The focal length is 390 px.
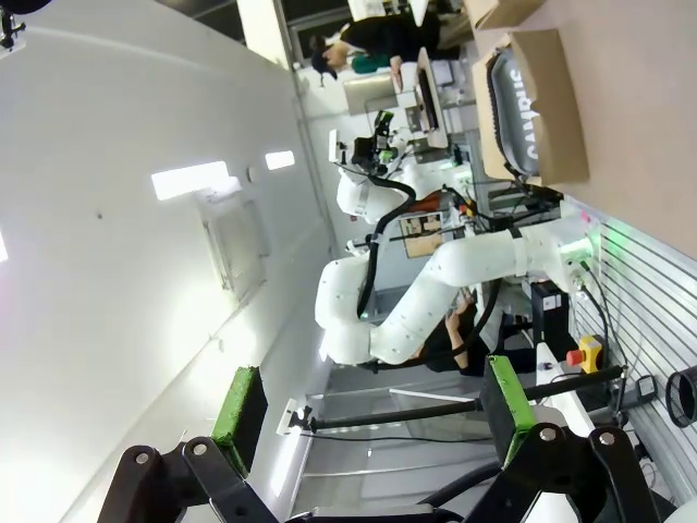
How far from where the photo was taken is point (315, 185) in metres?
5.90

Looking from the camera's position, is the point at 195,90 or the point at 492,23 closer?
the point at 492,23

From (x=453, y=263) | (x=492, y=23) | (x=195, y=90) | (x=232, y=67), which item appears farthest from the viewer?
(x=232, y=67)

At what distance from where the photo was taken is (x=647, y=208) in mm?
377

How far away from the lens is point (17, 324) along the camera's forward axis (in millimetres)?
1156

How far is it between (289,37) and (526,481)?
21.583 ft

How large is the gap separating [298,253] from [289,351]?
50.94 inches

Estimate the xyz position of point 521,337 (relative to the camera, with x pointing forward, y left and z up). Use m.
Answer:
(3.055, -1.431, -0.552)

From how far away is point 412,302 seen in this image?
3.029ft

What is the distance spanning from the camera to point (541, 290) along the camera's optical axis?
2.16m

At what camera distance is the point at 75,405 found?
4.457 ft

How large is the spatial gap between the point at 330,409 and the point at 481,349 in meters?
2.08

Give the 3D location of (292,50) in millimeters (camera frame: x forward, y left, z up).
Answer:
(5552, 878, 3451)

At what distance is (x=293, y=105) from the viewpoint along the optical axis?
5546 mm

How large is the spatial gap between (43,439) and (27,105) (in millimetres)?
1438

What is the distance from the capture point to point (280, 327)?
371.9cm

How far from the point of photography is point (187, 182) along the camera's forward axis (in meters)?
2.58

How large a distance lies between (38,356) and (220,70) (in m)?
3.04

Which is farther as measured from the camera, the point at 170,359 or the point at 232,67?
the point at 232,67

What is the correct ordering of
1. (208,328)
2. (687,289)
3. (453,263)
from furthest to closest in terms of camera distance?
1. (208,328)
2. (453,263)
3. (687,289)

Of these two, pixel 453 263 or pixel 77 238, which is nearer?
pixel 453 263

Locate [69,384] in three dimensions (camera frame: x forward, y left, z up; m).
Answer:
(1.358, 1.196, -0.486)

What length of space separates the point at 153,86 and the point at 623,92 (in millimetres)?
2710
